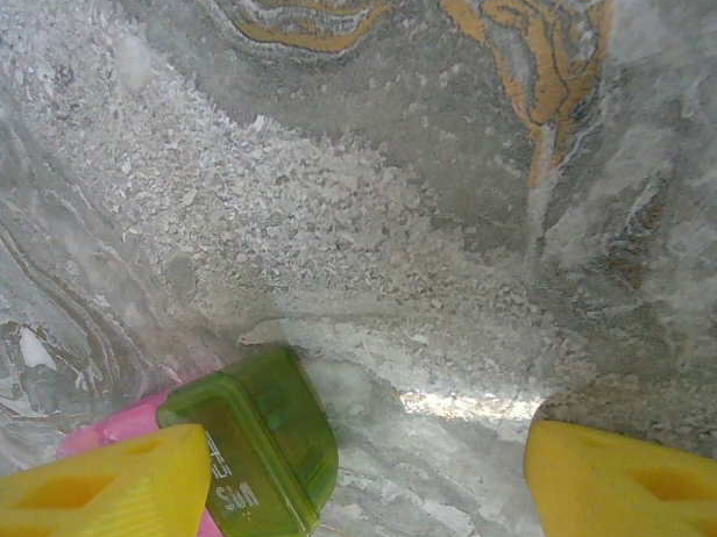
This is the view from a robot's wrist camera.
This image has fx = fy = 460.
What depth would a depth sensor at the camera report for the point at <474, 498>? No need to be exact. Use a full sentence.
From where the picture was taken, the point at <474, 498> is about 10 cm away.

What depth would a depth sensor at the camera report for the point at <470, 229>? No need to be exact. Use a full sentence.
From where the picture was taken, the point at <470, 229> is about 9 cm away.

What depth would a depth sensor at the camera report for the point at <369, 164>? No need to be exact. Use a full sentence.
From where the picture was taken, the point at <369, 164> is about 9 cm away.

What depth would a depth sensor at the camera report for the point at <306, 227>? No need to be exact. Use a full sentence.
From where the picture was taken, the point at <306, 227> is about 10 cm away.

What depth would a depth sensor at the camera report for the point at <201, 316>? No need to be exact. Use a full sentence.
From where the picture was taken, the point at <201, 316> is about 13 cm away.

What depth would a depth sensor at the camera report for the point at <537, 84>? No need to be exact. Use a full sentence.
From where the picture was taken, the point at <537, 84> is about 7 cm away.

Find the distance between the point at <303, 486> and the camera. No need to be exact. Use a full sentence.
The camera sees the point at <303, 486> at a depth of 10 cm.

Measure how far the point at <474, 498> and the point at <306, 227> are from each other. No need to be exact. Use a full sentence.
The point at <306, 227> lies at a distance from the point at <474, 498> of about 7 cm.

